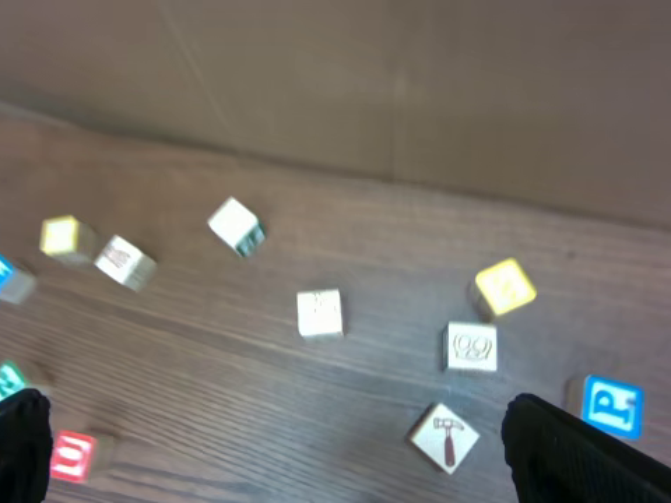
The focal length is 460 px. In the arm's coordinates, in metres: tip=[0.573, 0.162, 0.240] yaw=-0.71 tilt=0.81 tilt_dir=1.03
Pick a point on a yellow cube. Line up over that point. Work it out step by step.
Yellow cube: pixel (505, 291)
Going straight down, the gripper lands at: (350, 422)
Error right in the image: about 0.108 m
Error up in the image: about 0.082 m
Image right, in the arm's axes = (cos(yaw), sin(yaw)) = (cos(-0.71), sin(-0.71)) = (0.758, -0.652)
Image up, in the arm's axes = (-sin(yaw), cos(yaw)) = (0.652, 0.758)
Move = error right * image right + error up * image up = 0.108 * (0.758, -0.652) + 0.082 * (0.652, 0.758) = (0.135, -0.008) m
Target = tip + move = (0.573, 0.162) + (0.135, -0.008) = (0.708, 0.154) m
Distance to move = sqrt(0.135^2 + (-0.008)^2) = 0.135 m
Already lined up (within 0.02 m)? 0.135 >= 0.02, so no
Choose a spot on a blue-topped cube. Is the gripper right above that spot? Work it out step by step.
Blue-topped cube: pixel (614, 398)
Going straight down, the gripper lands at: (350, 422)
Error right in the image: about 0.158 m
Error up in the image: about 0.013 m
Image right, in the arm's axes = (cos(yaw), sin(yaw)) = (cos(-0.71), sin(-0.71)) = (0.758, -0.652)
Image up, in the arm's axes = (-sin(yaw), cos(yaw)) = (0.652, 0.758)
Move = error right * image right + error up * image up = 0.158 * (0.758, -0.652) + 0.013 * (0.652, 0.758) = (0.128, -0.093) m
Target = tip + move = (0.573, 0.162) + (0.128, -0.093) = (0.701, 0.069) m
Distance to move = sqrt(0.128^2 + (-0.093)^2) = 0.158 m
Lined up (within 0.02 m)? 0.158 >= 0.02, so no
